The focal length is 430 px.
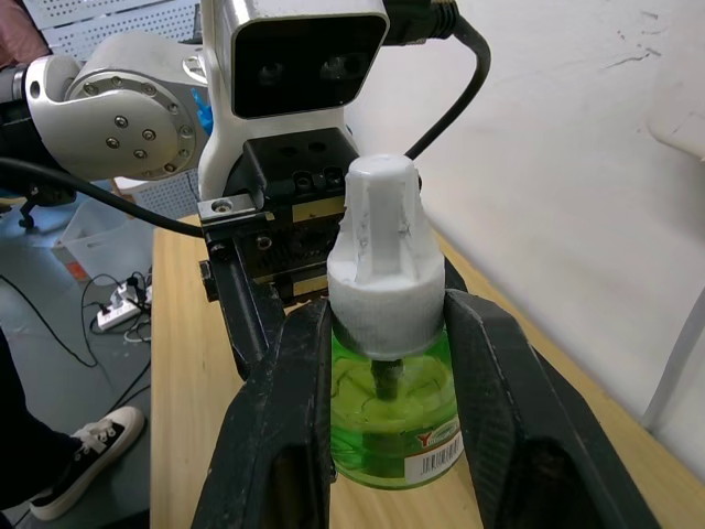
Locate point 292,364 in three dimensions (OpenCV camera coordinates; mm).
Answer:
(-10, 17, 70)

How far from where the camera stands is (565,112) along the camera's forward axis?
301 millimetres

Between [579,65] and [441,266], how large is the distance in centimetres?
25.8

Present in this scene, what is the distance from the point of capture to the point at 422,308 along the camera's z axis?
0.091 meters

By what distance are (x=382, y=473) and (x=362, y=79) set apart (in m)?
0.116

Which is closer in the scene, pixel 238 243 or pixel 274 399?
pixel 274 399

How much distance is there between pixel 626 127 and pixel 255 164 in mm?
235

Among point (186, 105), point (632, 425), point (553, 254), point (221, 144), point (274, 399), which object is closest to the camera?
point (274, 399)

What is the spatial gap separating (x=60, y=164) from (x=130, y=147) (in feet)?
0.120

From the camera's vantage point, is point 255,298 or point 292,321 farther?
point 255,298

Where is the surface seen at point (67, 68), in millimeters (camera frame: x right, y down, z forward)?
(-136, -92, 202)

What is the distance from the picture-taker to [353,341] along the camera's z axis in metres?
0.096

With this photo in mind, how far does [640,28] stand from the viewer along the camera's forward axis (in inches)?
9.13

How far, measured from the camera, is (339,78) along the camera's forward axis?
0.132m

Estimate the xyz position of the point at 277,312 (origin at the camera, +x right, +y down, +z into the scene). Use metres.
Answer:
(-0.023, 0.015, 0.130)

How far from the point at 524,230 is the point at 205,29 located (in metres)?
0.341

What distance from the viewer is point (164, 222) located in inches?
6.99

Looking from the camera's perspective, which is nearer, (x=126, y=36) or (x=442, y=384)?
(x=442, y=384)

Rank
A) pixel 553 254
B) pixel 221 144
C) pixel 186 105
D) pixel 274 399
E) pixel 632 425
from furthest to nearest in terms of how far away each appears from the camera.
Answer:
pixel 553 254, pixel 632 425, pixel 186 105, pixel 221 144, pixel 274 399

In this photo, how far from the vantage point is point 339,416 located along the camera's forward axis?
10.0cm

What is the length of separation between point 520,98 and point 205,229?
297 millimetres

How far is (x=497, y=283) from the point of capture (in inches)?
16.36

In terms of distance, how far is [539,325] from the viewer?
367 mm
